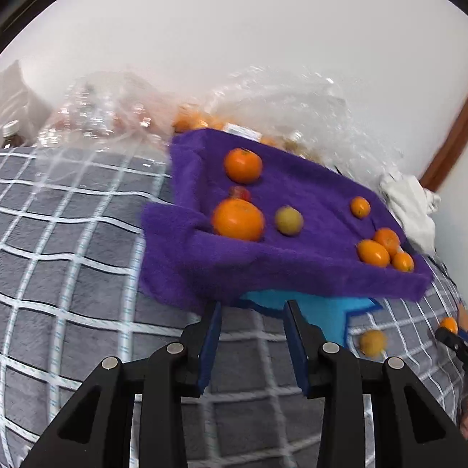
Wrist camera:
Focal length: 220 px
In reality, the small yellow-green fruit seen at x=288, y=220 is 2.7 cm wide.
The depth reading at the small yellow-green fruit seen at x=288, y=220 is 20.2 cm.
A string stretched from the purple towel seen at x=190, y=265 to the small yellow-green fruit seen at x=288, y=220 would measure 11.3 cm.
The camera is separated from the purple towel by 11.9 cm.
